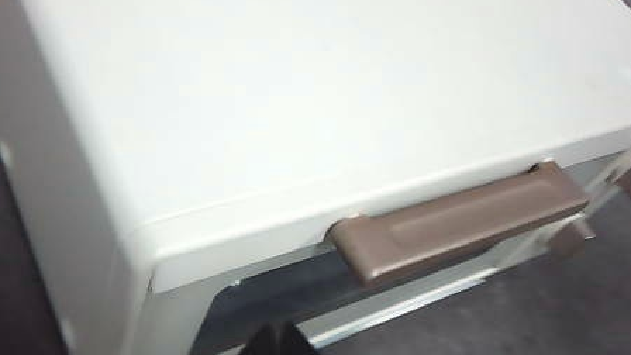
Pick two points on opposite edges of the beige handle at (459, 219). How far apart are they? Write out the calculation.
Real span ~ 2.6 cm
Endpoints: (452, 195), (469, 253)
Span in pixels = sqrt((469 - 452)**2 + (253 - 195)**2) = 60 px
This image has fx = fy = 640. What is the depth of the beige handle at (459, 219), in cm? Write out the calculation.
Distance from the camera = focal length * real span / span in pixels = 640 * 2.6 / 60 = 27.7 cm
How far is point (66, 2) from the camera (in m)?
0.261
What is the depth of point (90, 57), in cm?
24.8
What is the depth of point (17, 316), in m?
0.388
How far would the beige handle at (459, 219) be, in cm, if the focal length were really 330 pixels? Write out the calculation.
Distance from the camera = focal length * real span / span in pixels = 330 * 2.6 / 60 = 14.3 cm
